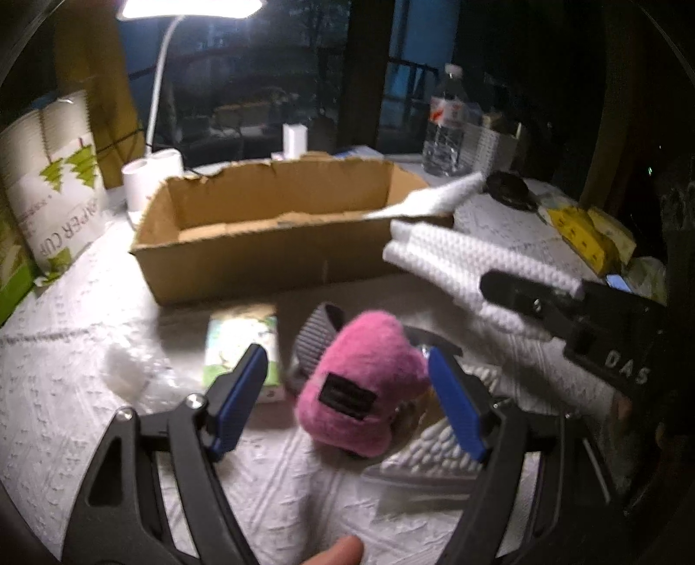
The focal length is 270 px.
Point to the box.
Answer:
(243, 260)

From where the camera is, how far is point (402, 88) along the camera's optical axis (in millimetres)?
492

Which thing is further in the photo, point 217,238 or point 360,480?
point 217,238

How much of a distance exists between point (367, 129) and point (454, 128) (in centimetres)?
19.5

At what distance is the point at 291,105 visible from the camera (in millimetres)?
455

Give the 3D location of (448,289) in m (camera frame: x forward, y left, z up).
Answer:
(0.145, -0.060, -0.005)

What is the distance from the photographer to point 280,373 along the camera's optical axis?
0.14 metres

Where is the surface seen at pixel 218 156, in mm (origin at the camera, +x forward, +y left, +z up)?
(444, 253, 246)

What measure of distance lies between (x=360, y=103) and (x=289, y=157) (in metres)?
0.24

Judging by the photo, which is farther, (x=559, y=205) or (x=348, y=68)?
(x=348, y=68)

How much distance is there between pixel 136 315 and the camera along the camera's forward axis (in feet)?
0.57

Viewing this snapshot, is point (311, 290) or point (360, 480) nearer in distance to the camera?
point (360, 480)

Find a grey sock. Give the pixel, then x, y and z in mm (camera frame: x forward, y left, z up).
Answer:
(316, 339), at (156, 17, -35)

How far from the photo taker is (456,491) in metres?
0.10

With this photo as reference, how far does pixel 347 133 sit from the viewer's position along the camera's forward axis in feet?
1.70

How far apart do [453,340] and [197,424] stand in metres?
0.18

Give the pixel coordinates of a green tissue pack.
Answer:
[243, 347]

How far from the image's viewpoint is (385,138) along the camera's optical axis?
0.56 metres

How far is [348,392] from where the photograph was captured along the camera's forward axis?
0.355 feet

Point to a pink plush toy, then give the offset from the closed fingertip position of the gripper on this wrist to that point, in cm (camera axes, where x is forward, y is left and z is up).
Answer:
(360, 391), offset (-2.3, -0.7, -1.3)

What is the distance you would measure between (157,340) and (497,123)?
62.7cm
